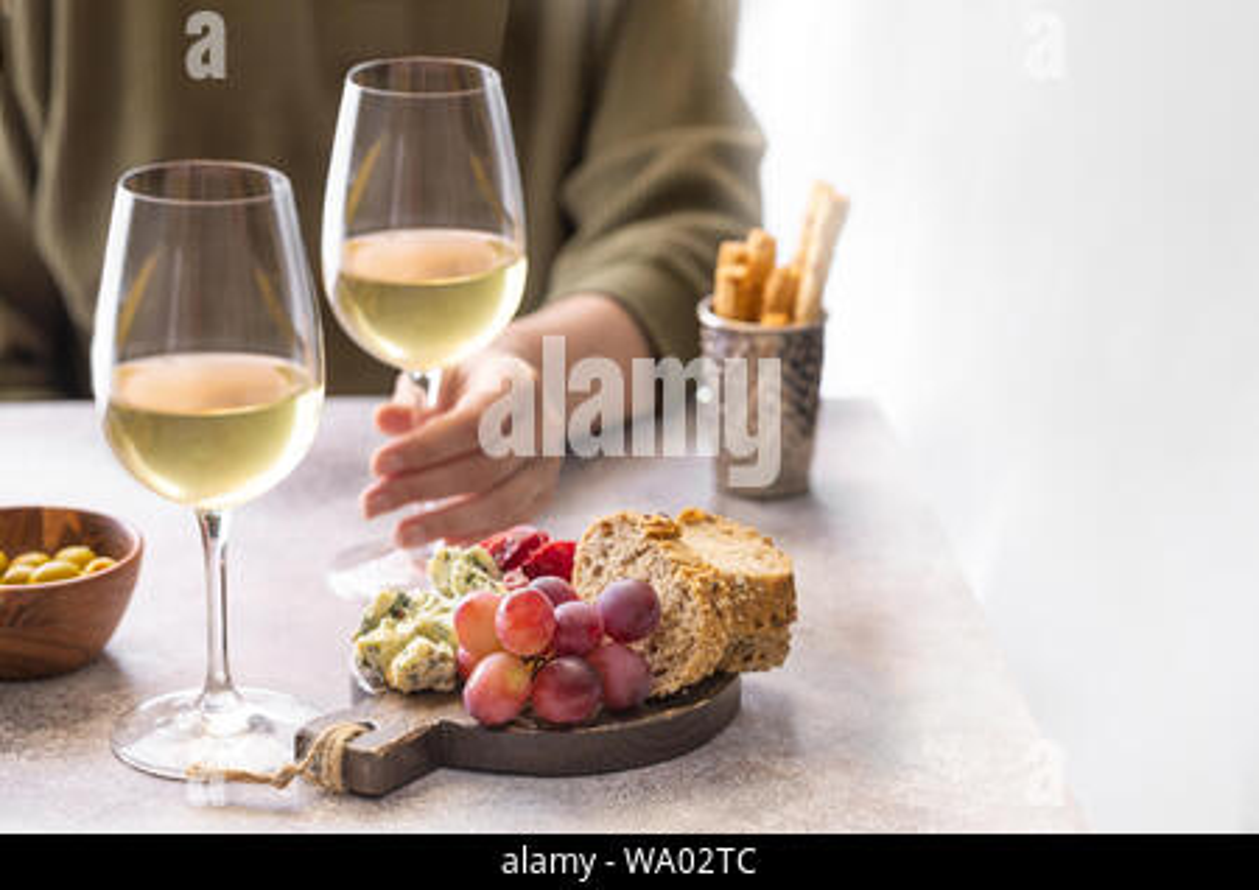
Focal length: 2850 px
- true width of the bunch of red grapes located at (x=552, y=647): 6.9 cm.
- width across the slice of bread located at (x=695, y=591): 7.2 cm.
- the wine glass located at (x=205, y=407)_width: 7.6 cm.
- closest to lens, the wine glass located at (x=205, y=407) or the metal cup located at (x=762, y=398): The wine glass.
- true width of the single grape located at (x=496, y=689): 2.6 cm.
- gripper opening for the breadstick located at (x=818, y=250): 1.5 cm.
- the breadstick located at (x=818, y=250)/the slice of bread located at (x=695, y=591) farther from lens: The breadstick.
